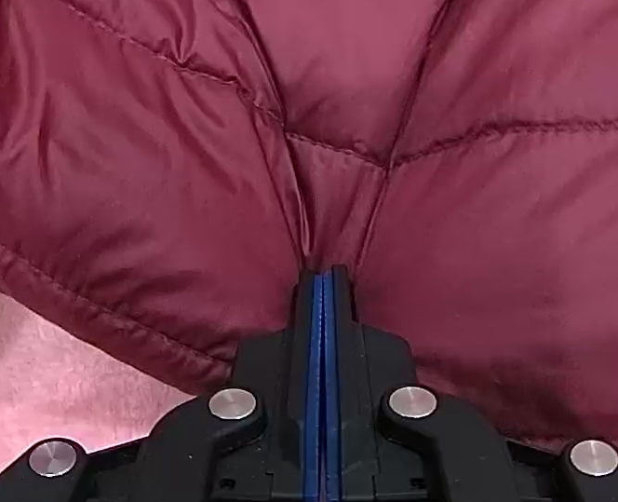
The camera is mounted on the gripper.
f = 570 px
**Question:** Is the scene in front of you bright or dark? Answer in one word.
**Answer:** Bright

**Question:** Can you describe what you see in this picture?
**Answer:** My black gripper with blue-lined fingers is closed at a dark red quilted puffer garment lying on a pale pinkish surface.

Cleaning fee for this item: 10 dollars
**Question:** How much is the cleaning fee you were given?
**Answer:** 10 dollars

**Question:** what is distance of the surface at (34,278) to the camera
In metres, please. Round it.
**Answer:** 0.11 meters

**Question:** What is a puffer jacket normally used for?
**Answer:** It is worn to keep a person warm in cold weather.

